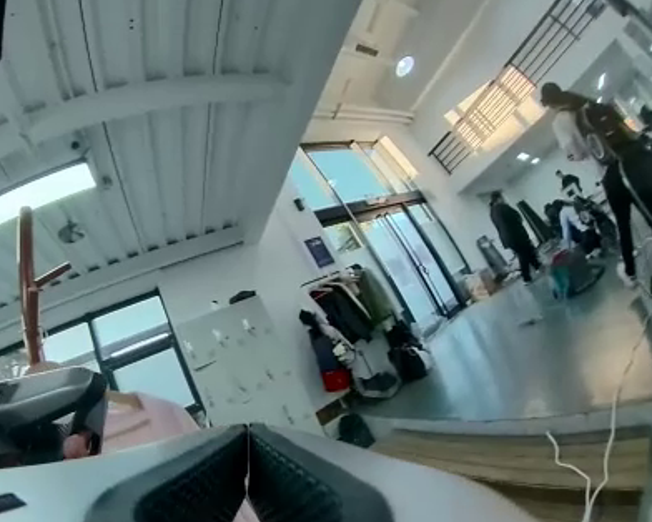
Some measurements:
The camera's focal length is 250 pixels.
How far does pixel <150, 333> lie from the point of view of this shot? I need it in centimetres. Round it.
229 cm.
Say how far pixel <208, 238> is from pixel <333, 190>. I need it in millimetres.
Looks like 2537 mm.
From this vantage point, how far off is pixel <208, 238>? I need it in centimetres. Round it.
Close to 278 cm.
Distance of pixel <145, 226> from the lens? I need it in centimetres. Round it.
It's about 204 cm away.
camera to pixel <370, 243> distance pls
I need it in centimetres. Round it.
The depth is 434 cm.
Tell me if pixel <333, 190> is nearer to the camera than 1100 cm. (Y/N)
Y
